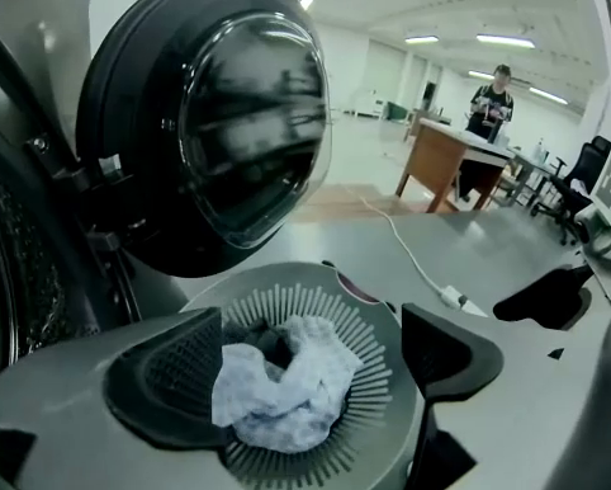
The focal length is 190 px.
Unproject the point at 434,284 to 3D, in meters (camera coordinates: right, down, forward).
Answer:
(0.473, 0.161, 0.634)

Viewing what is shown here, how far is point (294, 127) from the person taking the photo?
0.283 meters

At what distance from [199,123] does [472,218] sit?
1.451 m

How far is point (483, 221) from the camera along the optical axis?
38.78 inches

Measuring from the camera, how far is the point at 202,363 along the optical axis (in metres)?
0.067

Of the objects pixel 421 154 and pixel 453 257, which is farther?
pixel 421 154

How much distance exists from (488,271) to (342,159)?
1955 mm

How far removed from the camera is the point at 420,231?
2.808 ft

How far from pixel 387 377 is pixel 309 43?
0.543 m

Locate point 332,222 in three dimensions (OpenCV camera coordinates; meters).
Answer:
(0.123, -0.099, 0.854)

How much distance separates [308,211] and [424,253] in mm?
635

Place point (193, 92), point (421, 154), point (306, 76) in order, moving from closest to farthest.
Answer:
1. point (193, 92)
2. point (306, 76)
3. point (421, 154)

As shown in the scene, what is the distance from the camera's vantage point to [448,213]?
100.6 centimetres

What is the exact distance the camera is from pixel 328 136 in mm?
381

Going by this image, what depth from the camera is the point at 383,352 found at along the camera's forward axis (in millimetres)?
292

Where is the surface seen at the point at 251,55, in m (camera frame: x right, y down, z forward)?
(-0.061, -0.199, 0.142)

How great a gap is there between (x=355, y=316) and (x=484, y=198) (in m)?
1.498

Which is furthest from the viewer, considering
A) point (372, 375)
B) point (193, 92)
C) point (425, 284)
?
point (425, 284)

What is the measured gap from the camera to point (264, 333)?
380 millimetres

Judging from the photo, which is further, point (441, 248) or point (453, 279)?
point (441, 248)

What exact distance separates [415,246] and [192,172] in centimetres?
86.1

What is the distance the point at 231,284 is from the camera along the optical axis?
303mm

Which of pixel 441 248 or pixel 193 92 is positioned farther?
pixel 441 248
